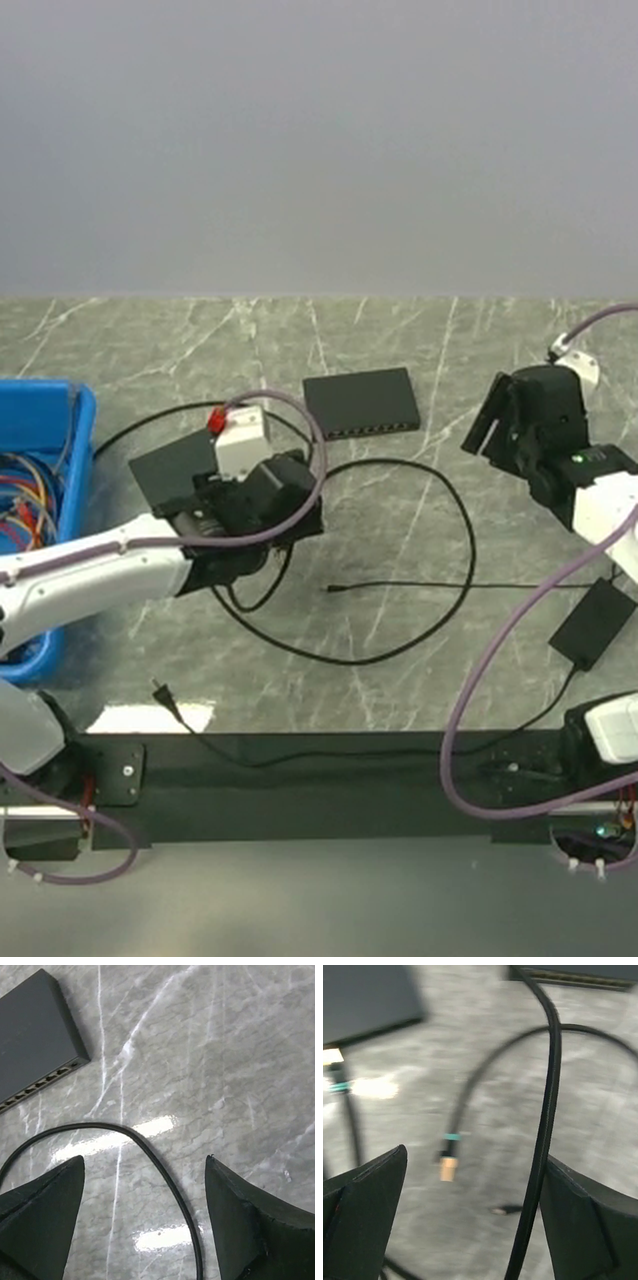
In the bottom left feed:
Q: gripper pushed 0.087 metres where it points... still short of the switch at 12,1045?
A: Yep
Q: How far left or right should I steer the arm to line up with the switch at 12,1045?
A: 14.2 centimetres left
